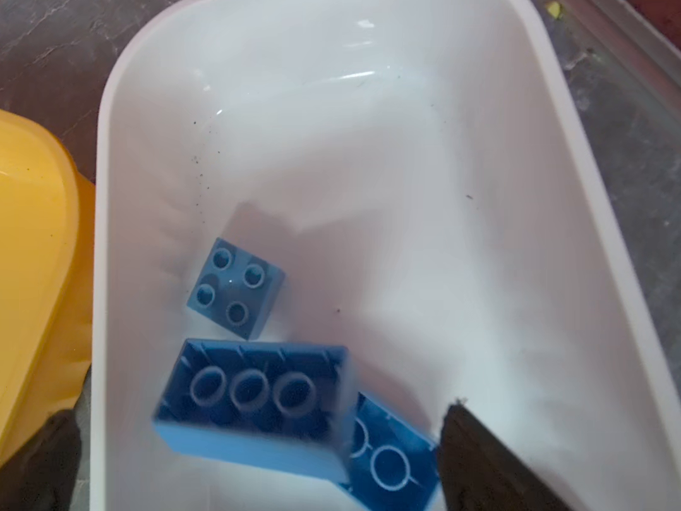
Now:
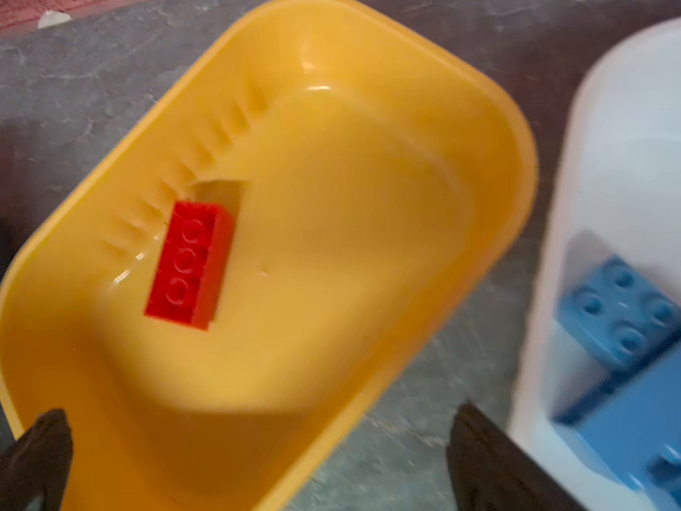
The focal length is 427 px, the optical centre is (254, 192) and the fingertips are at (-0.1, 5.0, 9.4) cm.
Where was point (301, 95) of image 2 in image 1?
out of view
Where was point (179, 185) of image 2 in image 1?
out of view
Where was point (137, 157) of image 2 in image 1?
out of view
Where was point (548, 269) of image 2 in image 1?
[97, 298]
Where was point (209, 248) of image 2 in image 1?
out of view
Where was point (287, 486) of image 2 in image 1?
out of view
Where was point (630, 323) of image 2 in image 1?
[234, 297]
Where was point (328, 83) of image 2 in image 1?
out of view
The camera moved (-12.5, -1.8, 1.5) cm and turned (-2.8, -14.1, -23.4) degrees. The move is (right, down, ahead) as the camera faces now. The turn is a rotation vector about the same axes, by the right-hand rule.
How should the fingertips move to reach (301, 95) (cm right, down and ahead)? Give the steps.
Same point in image 1: out of view, so can't triangulate
Estimated depth ≈ 27.0 cm
Right of the camera ≈ 3.0 cm
Down from the camera ≈ -5.7 cm
From the fingertips = (right, down, depth) − fingertips = (3.0, -5.7, 27.0) − (-0.1, 5.0, 9.4) = (3.1, -10.7, 17.6) cm
Between the fingers? no
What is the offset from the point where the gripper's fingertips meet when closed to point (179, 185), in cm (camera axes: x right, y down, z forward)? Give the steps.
Same point in image 1: out of view, so can't triangulate
Estimated depth ≈ 26.5 cm
Right of the camera = (x − centre x) × depth ÷ focal length = (179 − 254) × 26.5 ÷ 427 = -4.7 cm
Down from the camera = (y − centre y) × depth ÷ focal length = (185 − 192) × 26.5 ÷ 427 = -0.4 cm
From the fingertips = (right, down, depth) − fingertips = (-4.7, -0.4, 26.5) − (-0.1, 5.0, 9.4) = (-4.6, -5.4, 17.1) cm
Between the fingers? no
